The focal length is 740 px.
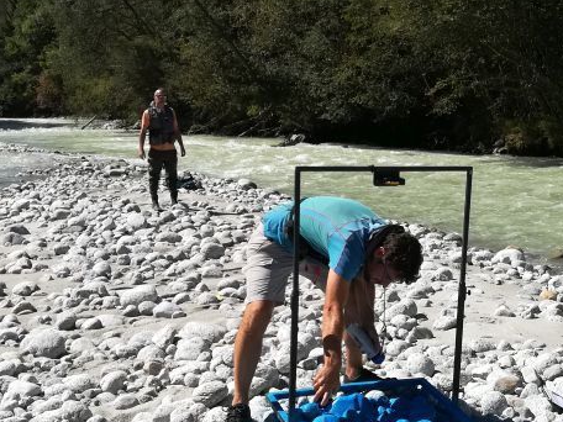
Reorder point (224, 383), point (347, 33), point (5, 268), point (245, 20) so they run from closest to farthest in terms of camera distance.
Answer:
point (224, 383)
point (5, 268)
point (347, 33)
point (245, 20)

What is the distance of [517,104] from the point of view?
2585 cm

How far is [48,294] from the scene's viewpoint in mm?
7759

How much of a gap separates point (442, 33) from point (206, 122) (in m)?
19.6

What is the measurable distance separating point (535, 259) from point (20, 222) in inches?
308

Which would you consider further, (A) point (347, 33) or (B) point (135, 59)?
(B) point (135, 59)

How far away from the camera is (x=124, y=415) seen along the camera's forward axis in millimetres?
4683

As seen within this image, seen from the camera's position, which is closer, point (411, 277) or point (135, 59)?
point (411, 277)

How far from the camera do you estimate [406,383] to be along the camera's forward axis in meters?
4.45

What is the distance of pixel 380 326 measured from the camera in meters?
6.34

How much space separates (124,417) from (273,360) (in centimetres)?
121

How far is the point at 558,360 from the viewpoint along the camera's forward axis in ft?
17.5

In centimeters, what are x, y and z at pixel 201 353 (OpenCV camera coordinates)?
(-59, 106, 563)

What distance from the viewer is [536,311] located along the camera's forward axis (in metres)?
6.77

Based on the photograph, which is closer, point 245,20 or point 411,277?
point 411,277

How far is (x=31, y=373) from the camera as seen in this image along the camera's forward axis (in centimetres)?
551

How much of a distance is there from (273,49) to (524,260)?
93.0 ft

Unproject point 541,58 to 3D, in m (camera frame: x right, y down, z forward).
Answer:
(8.81, -5.17, 24.44)

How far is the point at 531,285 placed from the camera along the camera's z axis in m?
7.77

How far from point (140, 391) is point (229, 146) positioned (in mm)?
26257

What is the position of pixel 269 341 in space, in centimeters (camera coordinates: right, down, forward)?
(-9, 104, 602)

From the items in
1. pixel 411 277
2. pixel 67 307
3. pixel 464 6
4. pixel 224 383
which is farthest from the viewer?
pixel 464 6

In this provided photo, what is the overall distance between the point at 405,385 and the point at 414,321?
6.04 feet
